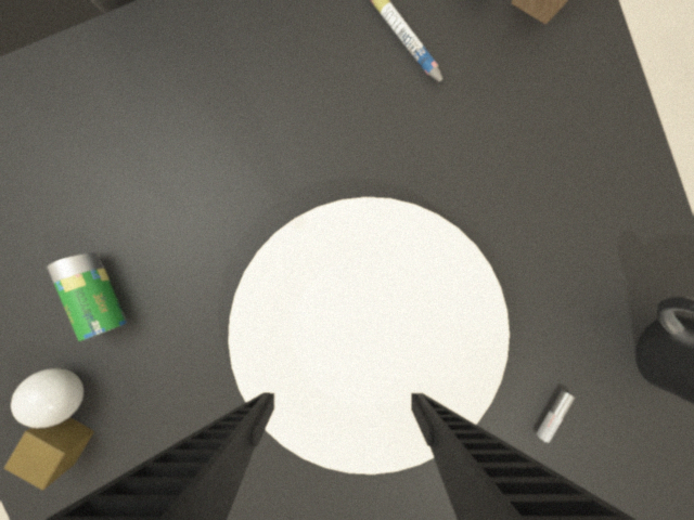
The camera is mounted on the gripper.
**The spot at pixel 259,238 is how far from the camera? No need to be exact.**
about 291 millimeters

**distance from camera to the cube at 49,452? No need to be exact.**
about 264 millimeters

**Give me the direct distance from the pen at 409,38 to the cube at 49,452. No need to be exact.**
about 418 millimeters

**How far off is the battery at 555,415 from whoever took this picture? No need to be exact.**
about 292 millimeters

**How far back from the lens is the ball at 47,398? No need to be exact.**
about 258 millimeters

